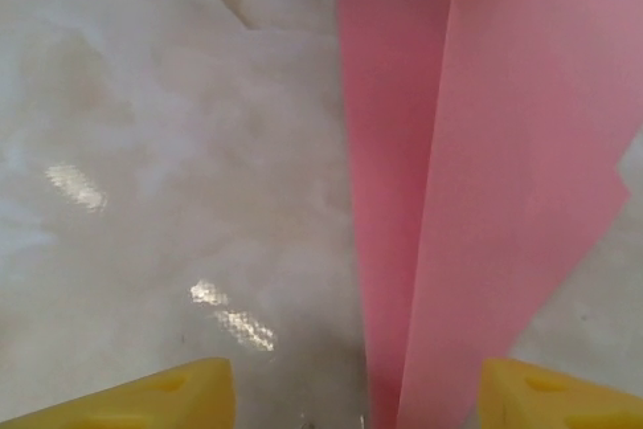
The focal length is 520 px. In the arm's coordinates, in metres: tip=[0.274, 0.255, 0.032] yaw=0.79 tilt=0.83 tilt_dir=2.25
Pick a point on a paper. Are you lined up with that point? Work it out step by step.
Paper: at (561, 48)
Where the gripper would land if lowered vertically: (344, 384)
Error right in the picture ≈ 0.057 m
Error up in the picture ≈ 0.085 m
Picture right, in the arm's axes = (cos(yaw), sin(yaw)) = (cos(0.79), sin(0.79)) = (0.704, 0.710)
Picture up, in the arm's axes = (-sin(yaw), cos(yaw)) = (-0.710, 0.704)
Move = error right · picture right + error up · picture up = 0.057 · (0.704, 0.710) + 0.085 · (-0.710, 0.704) = (-0.020, 0.100) m
Goal = tip + move = (0.274, 0.255) + (-0.020, 0.100) = (0.254, 0.355) m
Length of the move = √((-0.020)² + 0.100²) = 0.102 m
Lined up (within 0.02 m)? 0.102 ≥ 0.02, so no
